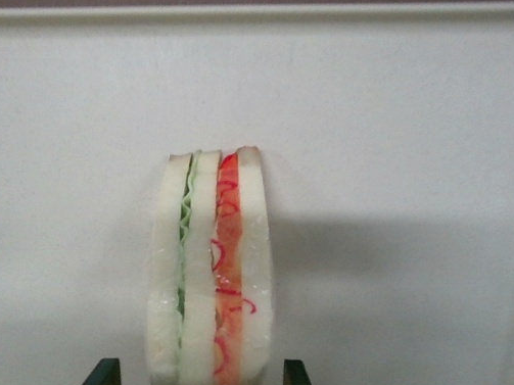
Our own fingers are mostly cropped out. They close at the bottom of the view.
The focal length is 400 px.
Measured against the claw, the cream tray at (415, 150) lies right.
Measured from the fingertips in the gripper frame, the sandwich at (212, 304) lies 0.4cm right, 3.4cm up and 1.4cm back.
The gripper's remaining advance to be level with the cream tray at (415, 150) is 5.6cm.
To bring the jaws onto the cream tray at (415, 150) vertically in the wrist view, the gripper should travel 9.4cm up.
